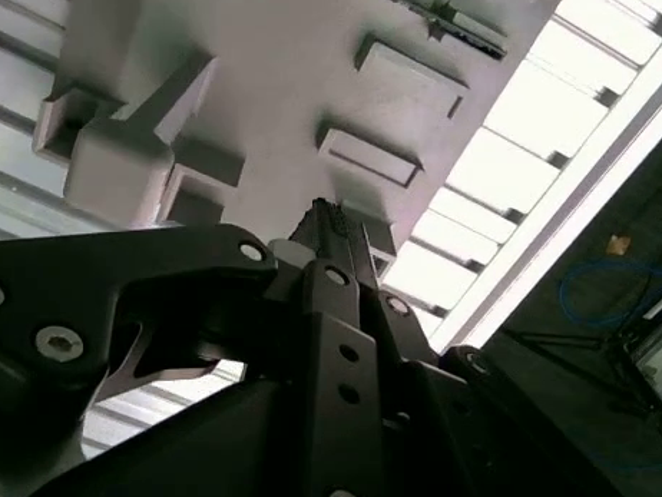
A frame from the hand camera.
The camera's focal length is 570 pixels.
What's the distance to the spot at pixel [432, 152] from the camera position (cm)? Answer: Approx. 32.1 cm
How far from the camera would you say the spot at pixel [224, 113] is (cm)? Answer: Approx. 30.6 cm
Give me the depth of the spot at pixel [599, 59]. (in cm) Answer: Approx. 30.7 cm
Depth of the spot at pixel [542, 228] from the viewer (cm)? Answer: Approx. 35.4 cm
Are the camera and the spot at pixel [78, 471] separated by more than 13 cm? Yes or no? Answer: No
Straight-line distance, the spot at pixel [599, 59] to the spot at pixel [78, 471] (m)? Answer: Approx. 0.321 m
